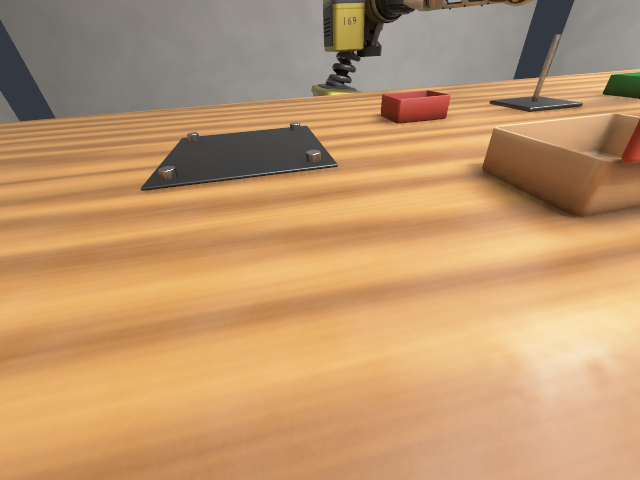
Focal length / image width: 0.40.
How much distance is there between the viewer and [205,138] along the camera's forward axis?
1.494 feet

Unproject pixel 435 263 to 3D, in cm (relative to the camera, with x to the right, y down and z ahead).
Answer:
(7.4, 1.5, 17.3)

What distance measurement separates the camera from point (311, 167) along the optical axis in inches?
12.52

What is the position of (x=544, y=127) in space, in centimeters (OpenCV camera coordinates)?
(23.1, -11.6, 28.0)

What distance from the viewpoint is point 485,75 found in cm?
308.9

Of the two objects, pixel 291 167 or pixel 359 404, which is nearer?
pixel 359 404

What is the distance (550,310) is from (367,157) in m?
0.259

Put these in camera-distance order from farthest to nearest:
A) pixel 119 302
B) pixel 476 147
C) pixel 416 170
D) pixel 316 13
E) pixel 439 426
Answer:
pixel 316 13 > pixel 476 147 > pixel 416 170 > pixel 119 302 > pixel 439 426

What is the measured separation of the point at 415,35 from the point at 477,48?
754 mm

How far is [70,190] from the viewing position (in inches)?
12.03

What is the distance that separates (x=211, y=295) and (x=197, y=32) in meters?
3.054

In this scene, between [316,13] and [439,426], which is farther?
[316,13]

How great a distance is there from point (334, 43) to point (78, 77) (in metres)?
2.706

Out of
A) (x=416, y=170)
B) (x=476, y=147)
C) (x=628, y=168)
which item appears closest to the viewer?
(x=628, y=168)

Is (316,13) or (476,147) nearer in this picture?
(476,147)

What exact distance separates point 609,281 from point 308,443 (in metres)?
0.183

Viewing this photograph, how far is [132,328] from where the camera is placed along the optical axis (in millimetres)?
143

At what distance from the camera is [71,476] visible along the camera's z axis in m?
0.093

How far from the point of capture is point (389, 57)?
2.789 metres

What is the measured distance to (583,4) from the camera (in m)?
2.428

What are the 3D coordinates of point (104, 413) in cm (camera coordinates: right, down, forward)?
(-8.6, 6.9, 10.9)

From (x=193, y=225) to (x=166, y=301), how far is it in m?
0.087

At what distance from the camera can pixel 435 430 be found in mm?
98
